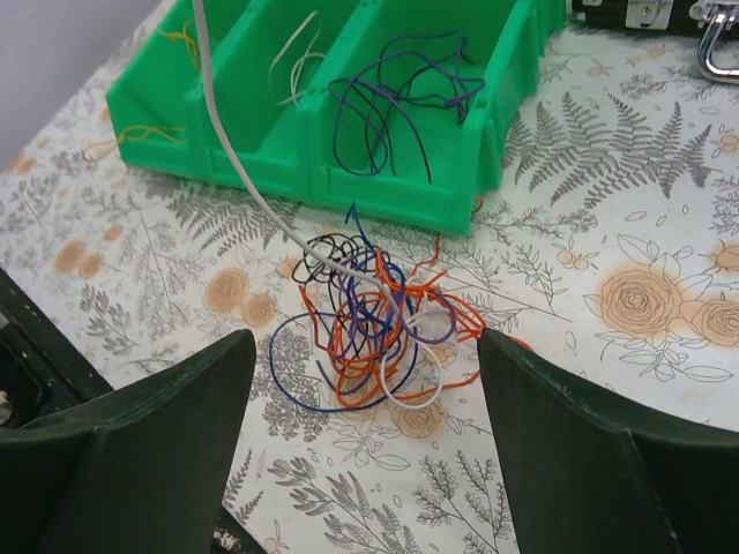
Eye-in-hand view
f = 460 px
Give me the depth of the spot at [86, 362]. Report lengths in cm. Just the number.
38.7

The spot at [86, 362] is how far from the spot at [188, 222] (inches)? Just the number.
5.9

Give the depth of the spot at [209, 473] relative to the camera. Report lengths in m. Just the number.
0.108

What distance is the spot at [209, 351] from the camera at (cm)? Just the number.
12.0

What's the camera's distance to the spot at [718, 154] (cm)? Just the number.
27.7

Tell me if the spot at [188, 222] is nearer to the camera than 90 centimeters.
yep

